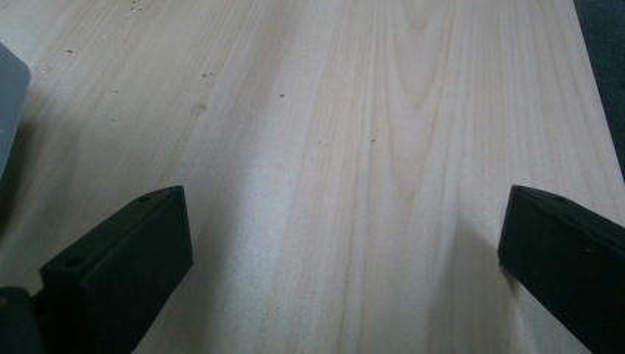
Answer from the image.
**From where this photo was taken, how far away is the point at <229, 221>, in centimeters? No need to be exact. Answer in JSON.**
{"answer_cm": 10}

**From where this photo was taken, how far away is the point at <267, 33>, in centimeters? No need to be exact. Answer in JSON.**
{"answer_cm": 14}

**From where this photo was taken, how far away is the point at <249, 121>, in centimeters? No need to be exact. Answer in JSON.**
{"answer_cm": 12}

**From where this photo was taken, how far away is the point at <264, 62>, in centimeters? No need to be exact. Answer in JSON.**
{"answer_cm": 13}

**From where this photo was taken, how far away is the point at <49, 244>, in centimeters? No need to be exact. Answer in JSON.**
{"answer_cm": 10}

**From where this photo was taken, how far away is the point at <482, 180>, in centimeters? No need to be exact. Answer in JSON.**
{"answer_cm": 11}

